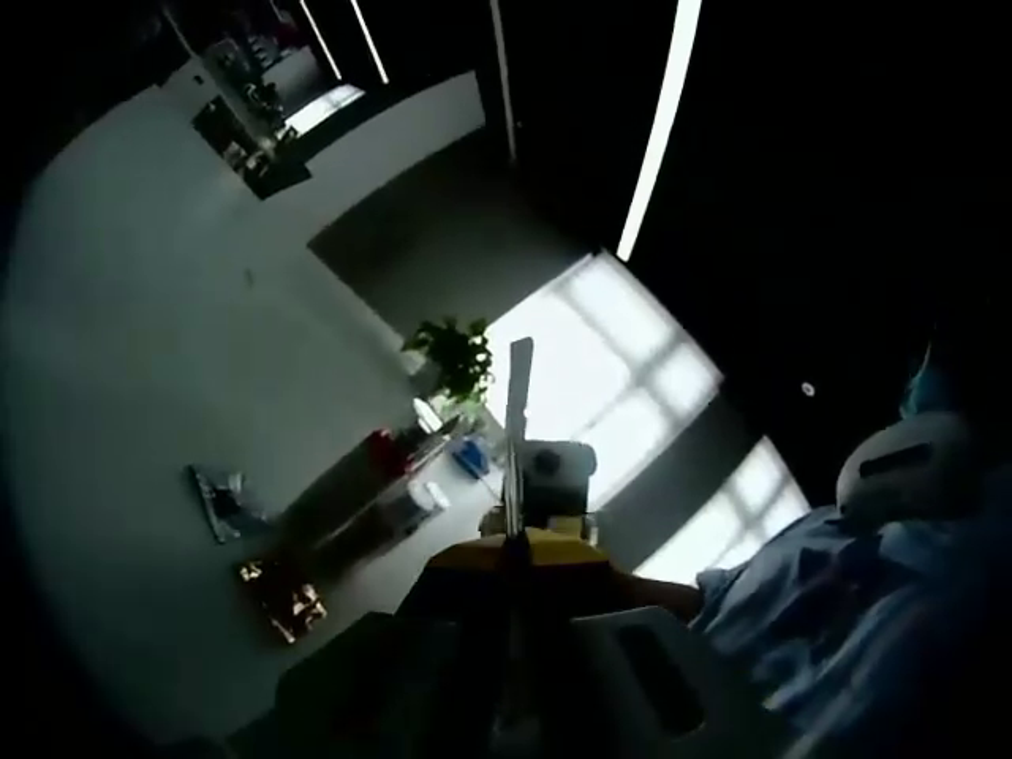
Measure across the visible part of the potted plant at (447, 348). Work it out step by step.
Physical size ≈ 32.3 cm
Opposite edges: (447, 318), (447, 396)
Size in the image = 396 - 318 = 78 px
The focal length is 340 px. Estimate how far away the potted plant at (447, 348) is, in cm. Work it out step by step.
Distance = focal length · physical size / size in the image = 340 · 32.3 / 78 = 140.8 cm
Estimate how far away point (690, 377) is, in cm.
261.1
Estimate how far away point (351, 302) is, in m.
1.22
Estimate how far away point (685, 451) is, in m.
2.44
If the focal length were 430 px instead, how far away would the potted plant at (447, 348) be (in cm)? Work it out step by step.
Distance = focal length · physical size / size in the image = 430 · 32.3 / 78 = 178.1 cm
